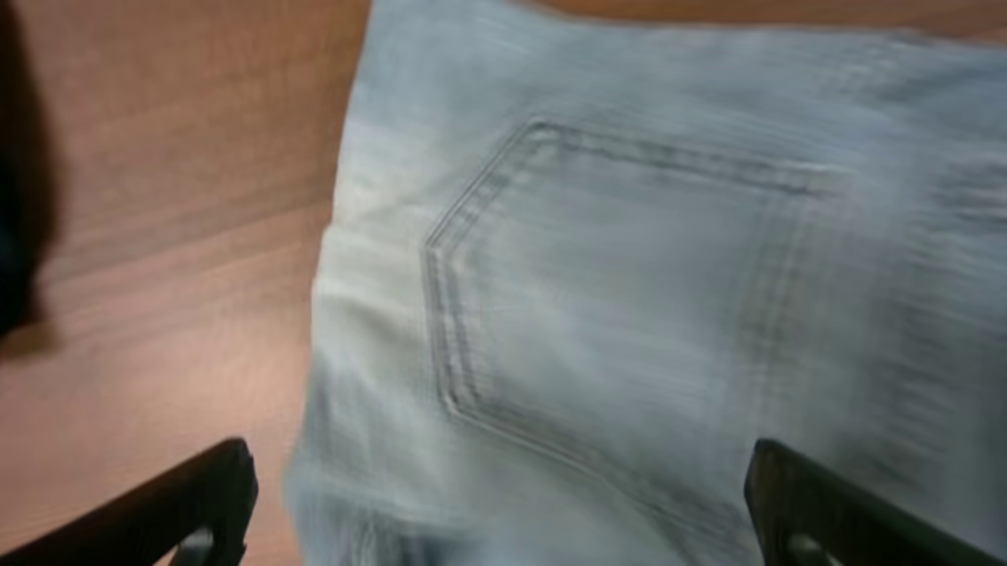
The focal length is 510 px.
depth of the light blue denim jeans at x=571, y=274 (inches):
8
